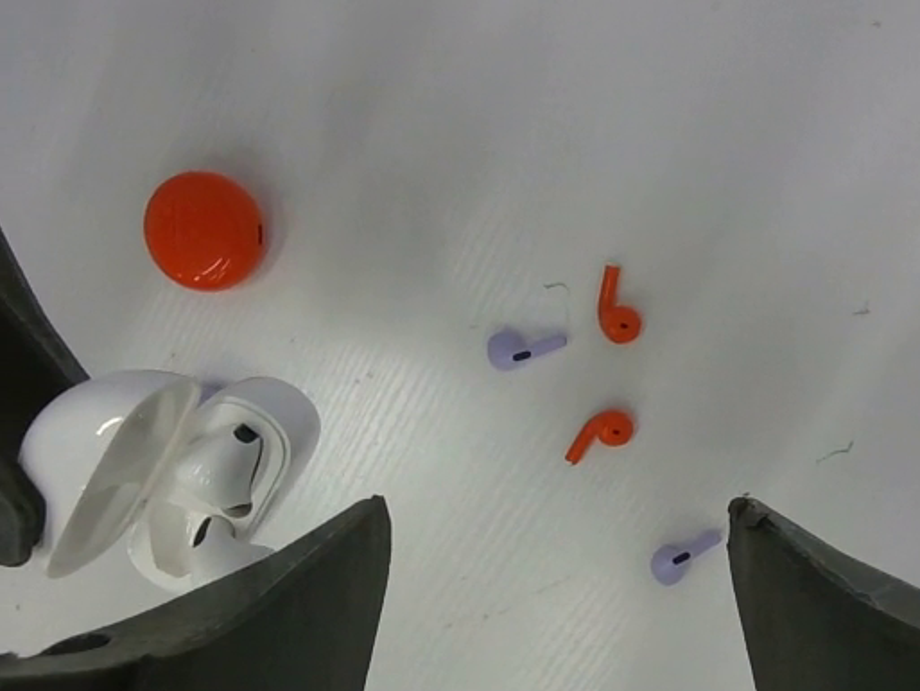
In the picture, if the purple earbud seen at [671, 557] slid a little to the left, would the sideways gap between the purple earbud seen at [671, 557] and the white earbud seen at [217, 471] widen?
no
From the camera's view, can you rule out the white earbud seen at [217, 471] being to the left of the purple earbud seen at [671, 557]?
no
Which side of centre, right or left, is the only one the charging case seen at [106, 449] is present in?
left
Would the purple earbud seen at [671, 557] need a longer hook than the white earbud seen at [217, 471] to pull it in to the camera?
yes
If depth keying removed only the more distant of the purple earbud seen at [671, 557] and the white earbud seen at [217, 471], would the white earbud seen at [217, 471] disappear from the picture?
no
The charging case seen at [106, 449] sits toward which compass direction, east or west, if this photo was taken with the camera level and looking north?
west
